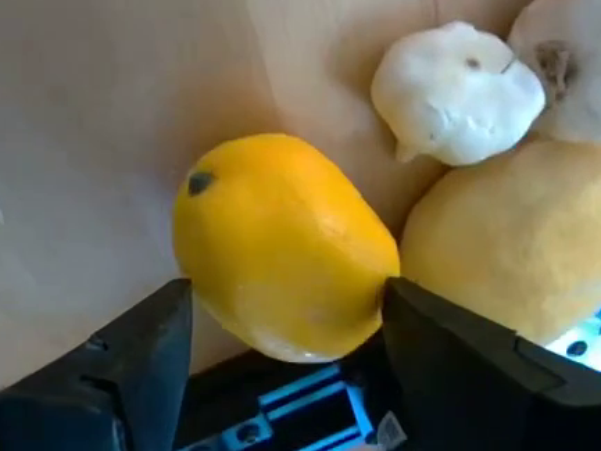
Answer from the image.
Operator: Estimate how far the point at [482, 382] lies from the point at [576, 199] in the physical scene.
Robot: About 7.5 cm.
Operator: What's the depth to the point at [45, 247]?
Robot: About 11.9 cm.
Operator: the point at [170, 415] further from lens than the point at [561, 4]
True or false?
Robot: False.
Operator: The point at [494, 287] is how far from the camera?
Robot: About 12.8 cm.
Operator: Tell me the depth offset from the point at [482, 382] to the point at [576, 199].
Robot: About 5.3 cm.
